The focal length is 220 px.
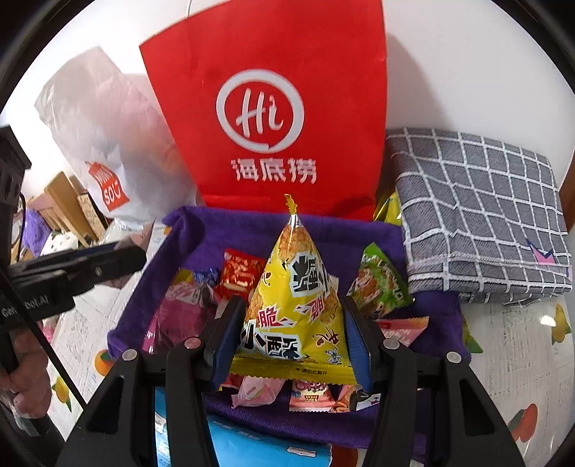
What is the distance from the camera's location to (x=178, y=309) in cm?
15.4

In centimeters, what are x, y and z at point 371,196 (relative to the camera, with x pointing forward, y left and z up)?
(22.5, -8.5, 5.2)

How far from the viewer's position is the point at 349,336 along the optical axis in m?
0.09

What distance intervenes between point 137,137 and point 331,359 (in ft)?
1.02

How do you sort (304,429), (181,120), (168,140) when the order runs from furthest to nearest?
(168,140)
(181,120)
(304,429)

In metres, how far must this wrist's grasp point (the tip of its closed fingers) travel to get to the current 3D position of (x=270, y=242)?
0.15

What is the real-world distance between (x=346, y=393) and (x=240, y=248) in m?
0.20

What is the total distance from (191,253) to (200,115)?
17.6cm

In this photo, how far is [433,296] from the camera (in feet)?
0.55

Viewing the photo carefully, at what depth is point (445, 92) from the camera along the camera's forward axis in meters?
0.19

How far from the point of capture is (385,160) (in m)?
0.27

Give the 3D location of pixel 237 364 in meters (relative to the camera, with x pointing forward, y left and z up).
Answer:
(0.095, 0.027, -0.059)

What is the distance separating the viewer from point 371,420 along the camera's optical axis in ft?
0.42

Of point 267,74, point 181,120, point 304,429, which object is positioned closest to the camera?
point 304,429

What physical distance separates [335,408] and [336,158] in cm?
22.0

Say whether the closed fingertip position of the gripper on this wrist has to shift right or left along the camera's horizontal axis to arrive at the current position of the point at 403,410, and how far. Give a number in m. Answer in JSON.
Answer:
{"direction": "right", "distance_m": 0.030}

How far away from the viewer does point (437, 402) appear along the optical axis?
0.164 ft

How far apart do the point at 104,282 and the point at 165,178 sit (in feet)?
0.68

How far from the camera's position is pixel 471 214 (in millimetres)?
185

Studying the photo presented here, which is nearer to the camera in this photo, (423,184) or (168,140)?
(423,184)

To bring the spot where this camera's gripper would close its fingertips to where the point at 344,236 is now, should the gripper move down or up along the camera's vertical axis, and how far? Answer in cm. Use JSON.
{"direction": "up", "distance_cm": 4.5}

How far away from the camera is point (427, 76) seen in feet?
0.61

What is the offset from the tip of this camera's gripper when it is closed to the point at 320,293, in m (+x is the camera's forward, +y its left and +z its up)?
(-0.041, -0.010, 0.016)

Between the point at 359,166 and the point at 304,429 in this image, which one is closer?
the point at 304,429

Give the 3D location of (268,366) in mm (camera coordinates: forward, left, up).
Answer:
(91, 11, -57)

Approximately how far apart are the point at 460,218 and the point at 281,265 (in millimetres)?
207
